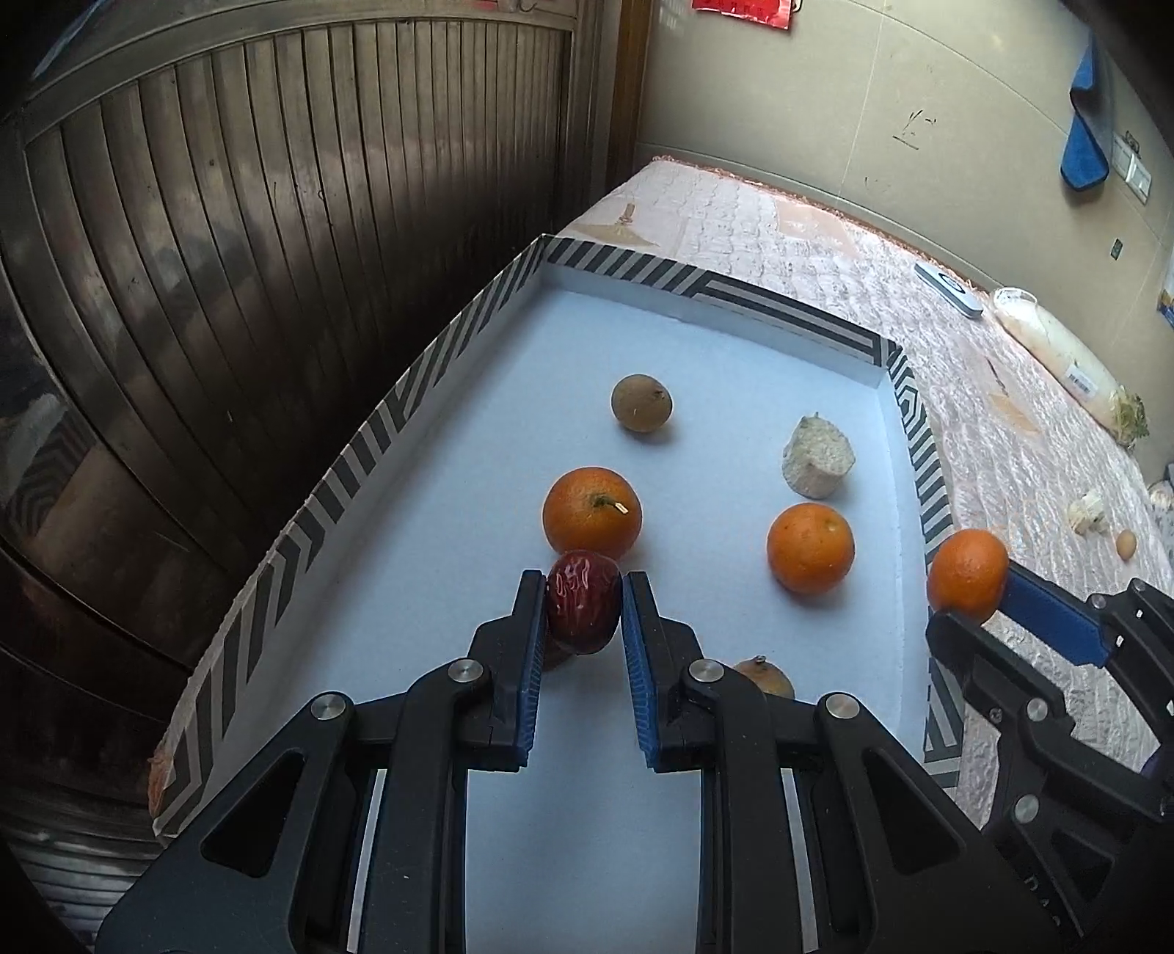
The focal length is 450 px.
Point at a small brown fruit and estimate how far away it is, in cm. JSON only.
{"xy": [642, 405], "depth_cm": 18.0}
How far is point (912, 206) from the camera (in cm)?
52.8
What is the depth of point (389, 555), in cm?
15.4
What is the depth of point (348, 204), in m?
0.24
